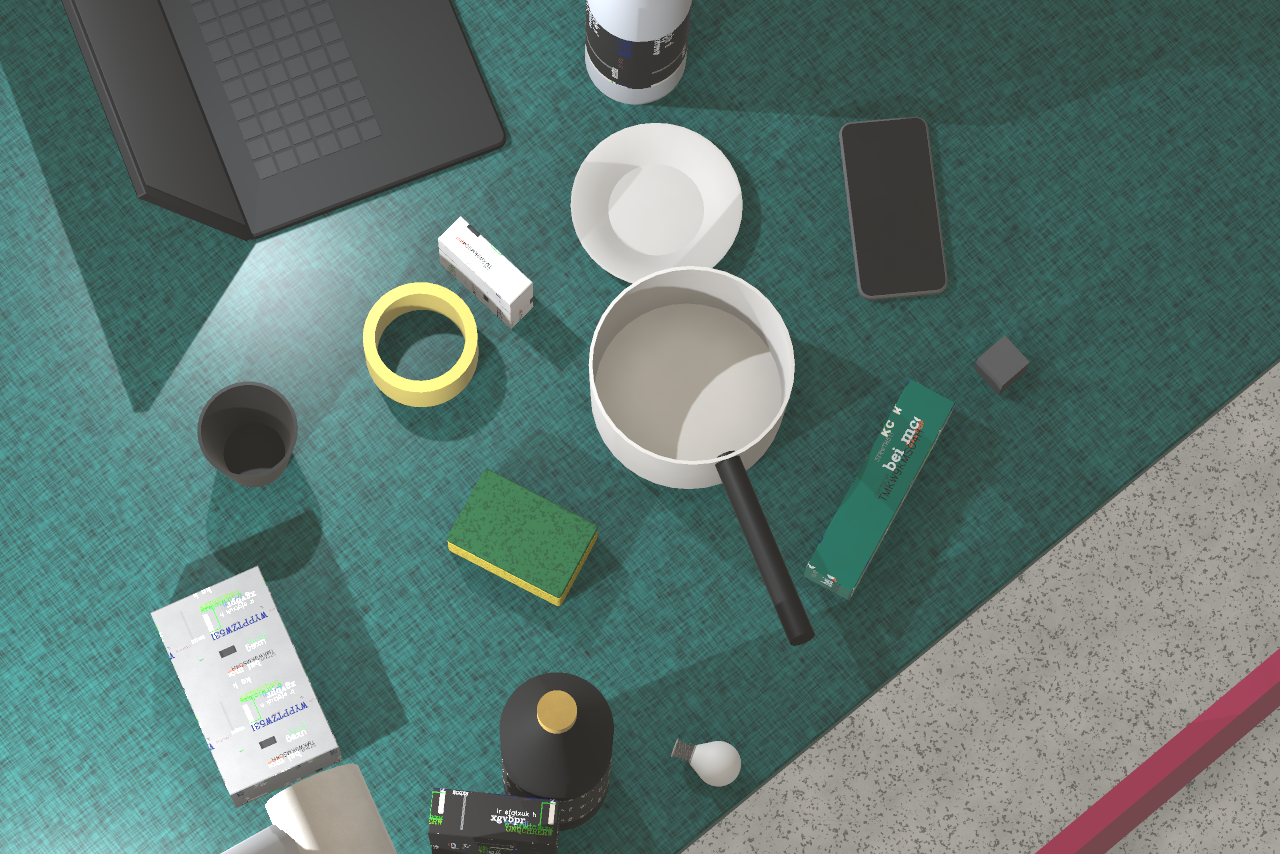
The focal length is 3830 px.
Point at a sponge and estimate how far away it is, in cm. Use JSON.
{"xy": [522, 537], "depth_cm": 317.6}
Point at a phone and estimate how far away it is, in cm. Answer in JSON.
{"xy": [893, 208], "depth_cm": 328.8}
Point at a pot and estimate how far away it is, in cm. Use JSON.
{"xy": [699, 398], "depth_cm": 324.6}
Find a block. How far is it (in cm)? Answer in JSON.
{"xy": [1001, 365], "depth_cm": 323.1}
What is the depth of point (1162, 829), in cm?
381.2
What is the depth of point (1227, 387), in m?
3.263
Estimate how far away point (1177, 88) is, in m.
3.330
